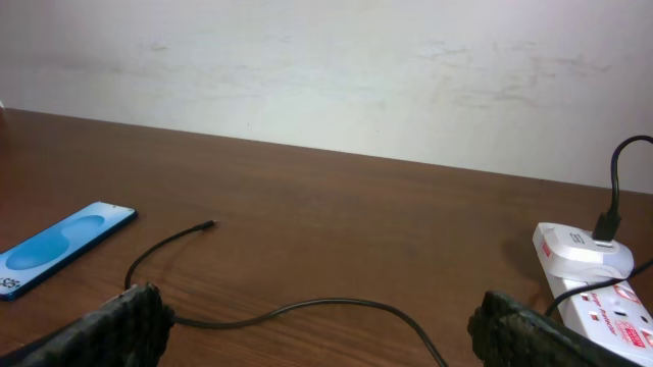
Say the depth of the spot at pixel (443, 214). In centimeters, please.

46.4 centimeters.

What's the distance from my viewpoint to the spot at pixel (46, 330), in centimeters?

28.6 centimeters.

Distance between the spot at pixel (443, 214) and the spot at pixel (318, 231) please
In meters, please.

0.179 meters.

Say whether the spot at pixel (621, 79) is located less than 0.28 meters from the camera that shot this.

No.

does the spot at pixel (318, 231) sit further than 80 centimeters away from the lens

No.

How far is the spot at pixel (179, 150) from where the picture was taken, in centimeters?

64.8 centimeters.

